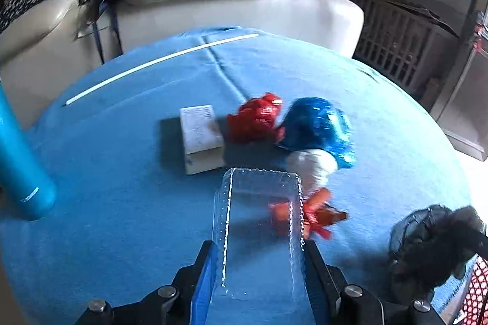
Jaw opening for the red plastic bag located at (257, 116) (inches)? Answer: 2.6
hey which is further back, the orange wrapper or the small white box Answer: small white box
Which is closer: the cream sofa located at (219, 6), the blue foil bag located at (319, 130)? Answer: blue foil bag
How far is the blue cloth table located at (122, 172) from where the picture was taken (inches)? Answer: 10.1
